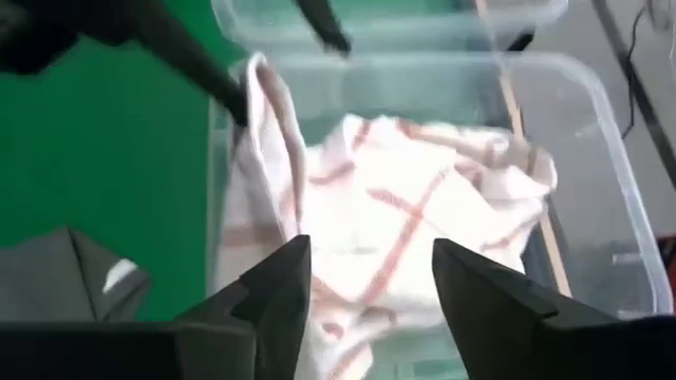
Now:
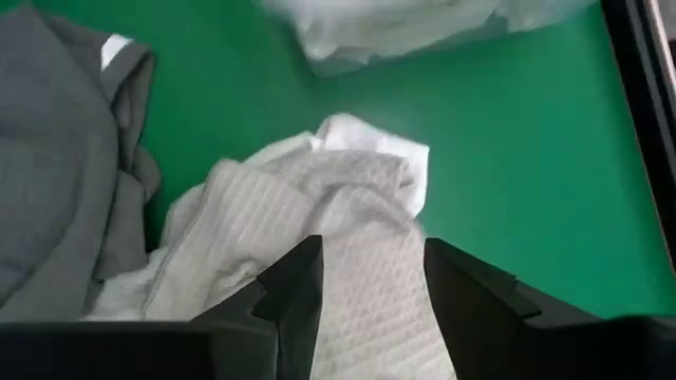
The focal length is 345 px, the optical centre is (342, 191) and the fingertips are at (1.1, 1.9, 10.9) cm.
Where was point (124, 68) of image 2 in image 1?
[125, 288]
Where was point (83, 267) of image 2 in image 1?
out of view
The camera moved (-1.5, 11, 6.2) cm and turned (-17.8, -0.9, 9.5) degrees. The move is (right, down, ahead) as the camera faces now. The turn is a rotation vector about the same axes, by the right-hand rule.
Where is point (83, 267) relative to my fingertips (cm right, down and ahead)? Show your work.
Match in image 1: out of view, so can't triangulate
Depth ≈ 20.6 cm
Right of the camera ≈ -15.7 cm
Down from the camera ≈ 4.6 cm
Offset = (right, down, depth) - fingertips = (-15.7, 4.6, 20.6) - (1.1, 1.9, 10.9) = (-16.8, 2.7, 9.7) cm
Would closing now pinch that exact spot? no
